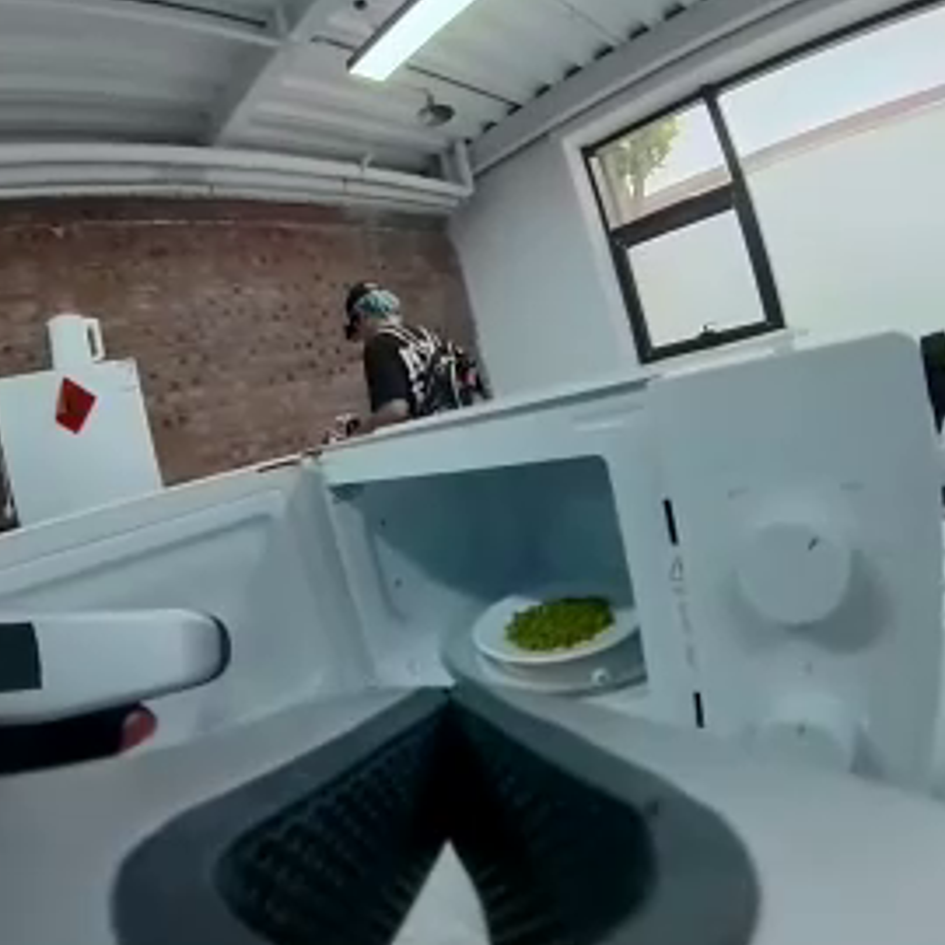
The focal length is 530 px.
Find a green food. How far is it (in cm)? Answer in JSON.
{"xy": [544, 628], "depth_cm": 40.6}
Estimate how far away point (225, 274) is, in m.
2.592
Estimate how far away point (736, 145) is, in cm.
239.1
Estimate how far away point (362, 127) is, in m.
2.795
